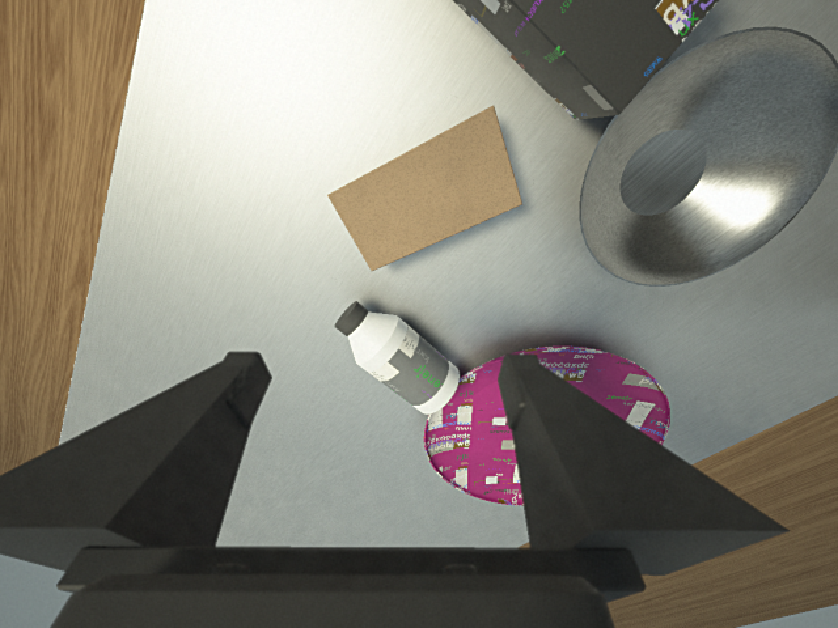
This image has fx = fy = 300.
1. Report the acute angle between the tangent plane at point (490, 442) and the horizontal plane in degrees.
0°.
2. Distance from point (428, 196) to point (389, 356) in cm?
13.0 cm.
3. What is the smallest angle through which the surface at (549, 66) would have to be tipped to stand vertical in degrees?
0°.
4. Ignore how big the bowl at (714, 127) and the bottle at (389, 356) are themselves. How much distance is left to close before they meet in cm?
15.0 cm.
